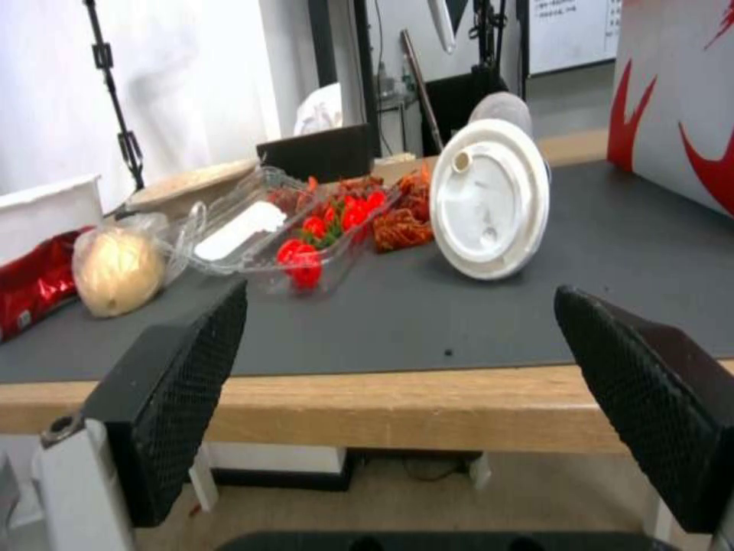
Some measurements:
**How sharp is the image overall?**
Slightly soft and blurry

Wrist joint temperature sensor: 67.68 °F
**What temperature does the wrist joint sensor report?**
The wrist joint sensor reports 67.68 °F.

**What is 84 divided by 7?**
12

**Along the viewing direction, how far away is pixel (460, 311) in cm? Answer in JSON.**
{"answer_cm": 26.9}

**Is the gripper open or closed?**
The gripper is open, with its two fingers spread wide apart.

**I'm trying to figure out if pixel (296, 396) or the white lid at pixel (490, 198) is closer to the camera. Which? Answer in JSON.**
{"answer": "pixel (296, 396)"}

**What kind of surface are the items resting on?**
A dark grey tabletop with a wooden edge

